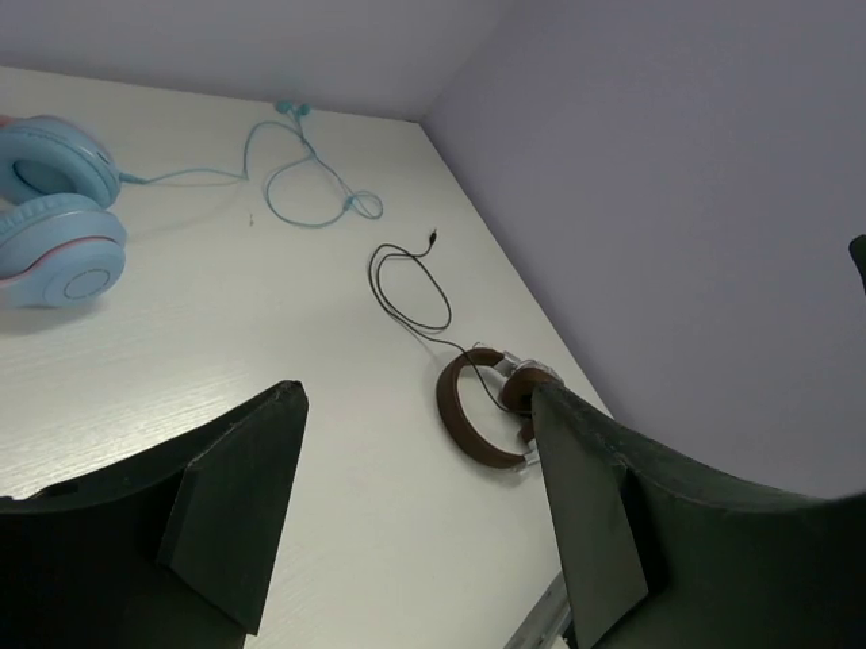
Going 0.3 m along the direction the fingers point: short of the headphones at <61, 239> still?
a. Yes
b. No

b. No

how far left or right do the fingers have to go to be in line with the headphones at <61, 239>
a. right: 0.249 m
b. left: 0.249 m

b. left: 0.249 m

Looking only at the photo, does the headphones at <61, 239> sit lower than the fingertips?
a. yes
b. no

b. no

